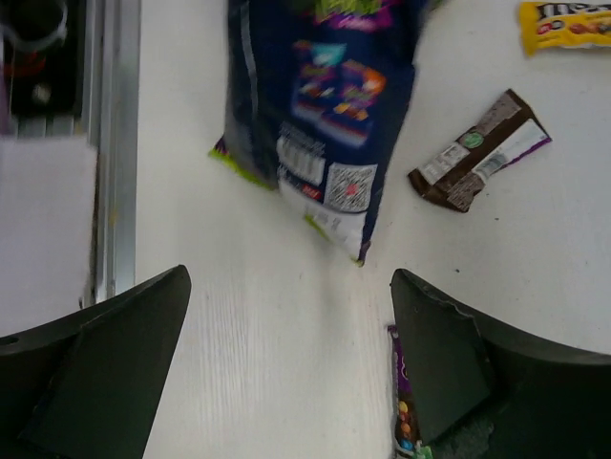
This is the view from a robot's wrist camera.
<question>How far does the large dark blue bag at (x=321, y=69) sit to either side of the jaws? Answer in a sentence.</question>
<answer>Measured left/right from the fingertips, the large dark blue bag sits 1.4 cm to the right.</answer>
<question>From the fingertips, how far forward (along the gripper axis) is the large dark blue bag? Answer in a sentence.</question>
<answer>Counting only the direction the gripper points, the large dark blue bag is ahead of the jaw tips by 10.7 cm.</answer>
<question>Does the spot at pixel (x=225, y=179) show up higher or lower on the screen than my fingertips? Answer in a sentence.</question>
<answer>The spot at pixel (x=225, y=179) is higher in the picture.</answer>
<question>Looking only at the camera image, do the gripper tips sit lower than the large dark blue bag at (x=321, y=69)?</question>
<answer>Yes.</answer>
